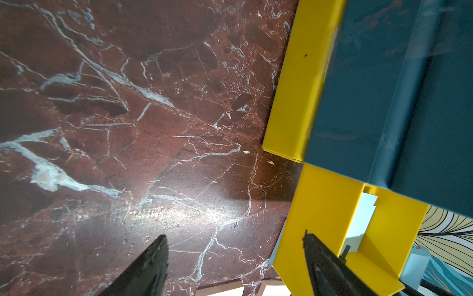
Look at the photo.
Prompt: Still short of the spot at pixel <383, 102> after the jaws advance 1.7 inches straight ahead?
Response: yes

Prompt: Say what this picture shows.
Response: Two dark gripper tips point toward a reddish-brown marbled surface, with a yellow and dark blue box-like object on the right and a patterned striped area at the right edge.

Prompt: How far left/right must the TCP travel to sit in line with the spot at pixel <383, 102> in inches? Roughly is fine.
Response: right: 4 inches

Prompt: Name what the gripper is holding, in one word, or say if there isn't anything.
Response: Nothing

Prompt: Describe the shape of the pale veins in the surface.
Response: They are thin, irregular lines that branch and cross.

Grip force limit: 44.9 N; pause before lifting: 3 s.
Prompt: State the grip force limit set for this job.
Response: The grip force limit is 44.9 N.

